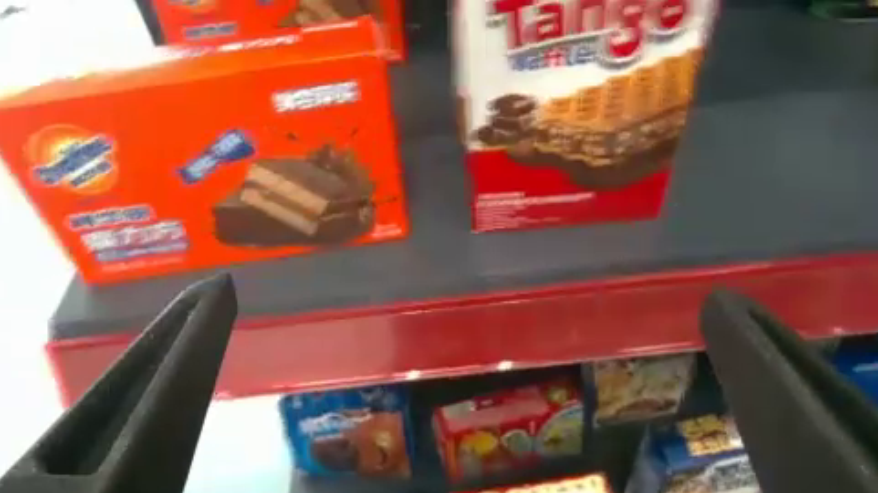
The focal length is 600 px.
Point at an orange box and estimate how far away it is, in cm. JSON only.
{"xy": [207, 159], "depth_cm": 25.5}
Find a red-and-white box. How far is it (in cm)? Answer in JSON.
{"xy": [575, 64], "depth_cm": 23.6}
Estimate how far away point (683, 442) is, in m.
0.477
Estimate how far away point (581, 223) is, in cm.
29.7
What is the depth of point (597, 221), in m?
0.296
